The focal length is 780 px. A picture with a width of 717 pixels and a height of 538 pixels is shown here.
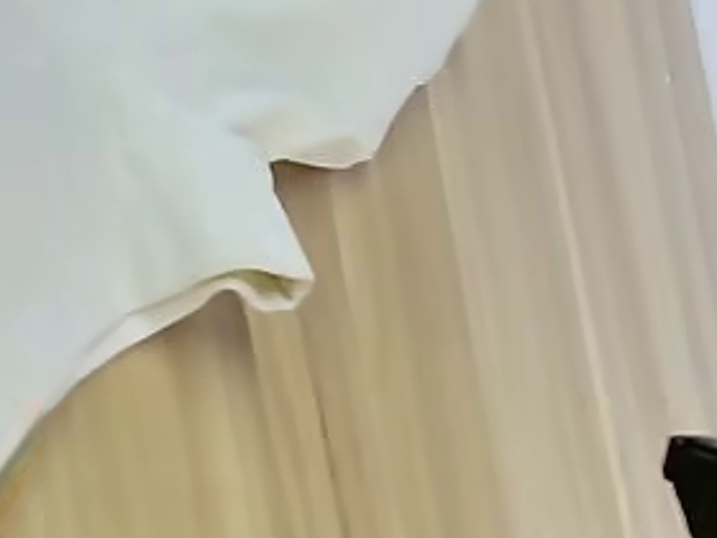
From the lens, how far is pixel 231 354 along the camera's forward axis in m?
0.191

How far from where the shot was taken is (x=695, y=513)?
96 mm

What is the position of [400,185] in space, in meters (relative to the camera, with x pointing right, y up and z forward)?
(0.014, 0.028, 0.286)

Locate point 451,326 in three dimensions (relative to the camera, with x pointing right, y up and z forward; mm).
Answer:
(33, -21, 291)

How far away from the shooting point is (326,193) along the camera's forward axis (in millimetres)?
249

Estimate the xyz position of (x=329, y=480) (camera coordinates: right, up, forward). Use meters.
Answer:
(-0.008, -0.059, 0.214)

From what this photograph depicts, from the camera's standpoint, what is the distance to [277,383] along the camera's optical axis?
0.205 metres

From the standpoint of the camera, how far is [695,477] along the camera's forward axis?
96mm

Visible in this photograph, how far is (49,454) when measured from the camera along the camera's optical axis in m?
0.140

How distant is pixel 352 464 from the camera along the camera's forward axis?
0.224 meters

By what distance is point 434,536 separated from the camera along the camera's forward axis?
0.252 m

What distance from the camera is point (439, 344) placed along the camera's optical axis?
0.282 metres
